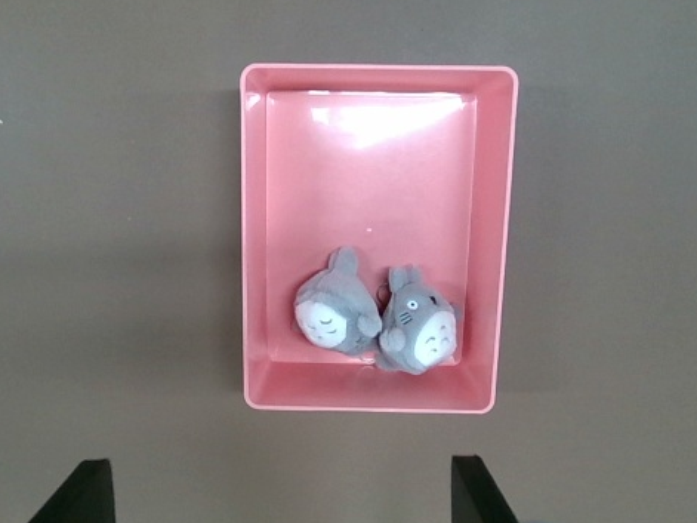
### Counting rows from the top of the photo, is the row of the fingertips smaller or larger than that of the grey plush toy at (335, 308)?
larger

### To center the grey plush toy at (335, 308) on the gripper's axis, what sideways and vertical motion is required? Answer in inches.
1.1 inches right; 1.4 inches down

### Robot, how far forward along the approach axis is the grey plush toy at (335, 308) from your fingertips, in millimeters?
393 millimeters

